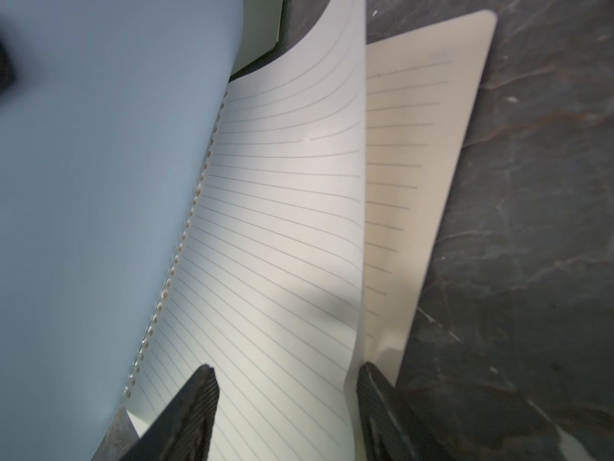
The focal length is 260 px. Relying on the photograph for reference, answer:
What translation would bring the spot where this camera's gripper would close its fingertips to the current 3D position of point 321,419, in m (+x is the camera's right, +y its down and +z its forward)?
(0.013, 0.023, 0.013)

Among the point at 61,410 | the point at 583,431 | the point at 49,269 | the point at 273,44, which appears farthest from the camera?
the point at 273,44

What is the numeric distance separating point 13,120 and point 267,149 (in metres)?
0.11

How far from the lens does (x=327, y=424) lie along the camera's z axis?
106 mm

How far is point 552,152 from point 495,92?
28 mm

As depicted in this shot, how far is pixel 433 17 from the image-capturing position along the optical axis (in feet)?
0.39

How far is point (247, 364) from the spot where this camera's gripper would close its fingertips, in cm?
4.7

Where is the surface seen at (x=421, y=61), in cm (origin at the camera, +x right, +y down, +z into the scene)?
(4.9, -6.8, 11.5)

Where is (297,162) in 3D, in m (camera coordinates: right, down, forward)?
(-0.005, -0.033, 0.136)

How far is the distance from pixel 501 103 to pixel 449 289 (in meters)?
0.07

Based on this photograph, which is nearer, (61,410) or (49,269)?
(49,269)

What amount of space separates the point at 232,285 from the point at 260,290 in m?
0.02

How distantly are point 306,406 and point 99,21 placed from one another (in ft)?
0.51

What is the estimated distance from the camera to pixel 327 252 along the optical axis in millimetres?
120

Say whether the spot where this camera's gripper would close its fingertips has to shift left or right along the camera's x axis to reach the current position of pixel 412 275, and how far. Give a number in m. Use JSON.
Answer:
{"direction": "right", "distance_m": 0.047}

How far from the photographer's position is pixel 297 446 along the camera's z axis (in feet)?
0.36

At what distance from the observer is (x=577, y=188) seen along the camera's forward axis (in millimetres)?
82

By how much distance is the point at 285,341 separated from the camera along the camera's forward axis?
0.405 feet

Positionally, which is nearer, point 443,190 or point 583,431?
point 583,431

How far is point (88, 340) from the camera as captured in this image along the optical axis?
0.13m

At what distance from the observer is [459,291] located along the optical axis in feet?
0.31

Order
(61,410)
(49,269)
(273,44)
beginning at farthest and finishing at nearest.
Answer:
(273,44)
(61,410)
(49,269)

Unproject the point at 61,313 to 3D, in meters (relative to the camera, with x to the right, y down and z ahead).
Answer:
(-0.116, 0.037, 0.113)

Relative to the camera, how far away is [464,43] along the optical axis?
0.11 m

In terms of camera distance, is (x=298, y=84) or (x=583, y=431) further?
(x=298, y=84)

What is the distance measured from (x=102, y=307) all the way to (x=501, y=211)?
0.19 meters

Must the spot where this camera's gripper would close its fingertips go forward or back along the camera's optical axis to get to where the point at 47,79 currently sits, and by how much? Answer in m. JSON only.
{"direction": "back", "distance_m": 0.020}
